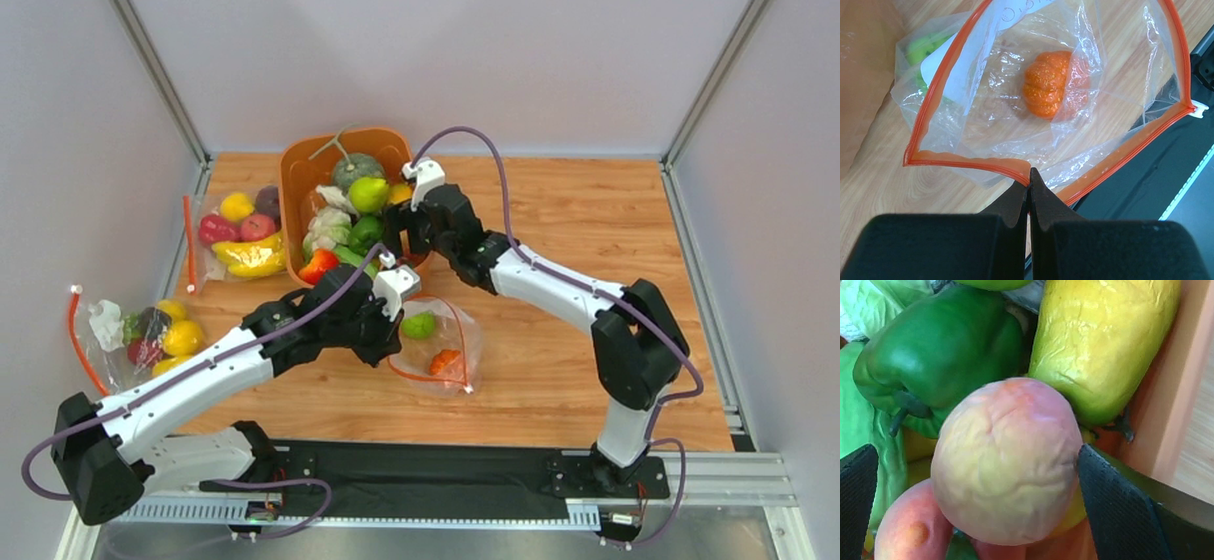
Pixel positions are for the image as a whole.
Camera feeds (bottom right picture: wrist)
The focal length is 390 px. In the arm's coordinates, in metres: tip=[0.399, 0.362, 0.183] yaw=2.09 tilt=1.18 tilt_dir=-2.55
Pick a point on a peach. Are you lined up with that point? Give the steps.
Peach: pixel (1006, 457)
Spot straight below the gripper: (978, 458)
Offset right in the picture: about 0.012 m
Offset up in the picture: about -0.002 m
Picture right, in the arm's axes = (cos(yaw), sin(yaw)) = (cos(2.09), sin(2.09)) = (-0.496, 0.868)
Picture up, in the arm's axes = (-sin(yaw), cos(yaw)) = (-0.868, -0.496)
Move = offset right * picture right + offset up * picture up = 0.012 * (-0.496, 0.868) + (-0.002) * (-0.868, -0.496) = (-0.004, 0.011) m
Goal = tip + move = (0.399, 0.362) + (-0.004, 0.011) = (0.395, 0.373) m
Distance to move = sqrt((-0.004)^2 + 0.011^2) = 0.012 m
Lined up (within 0.02 m)? 0.012 < 0.02, so yes
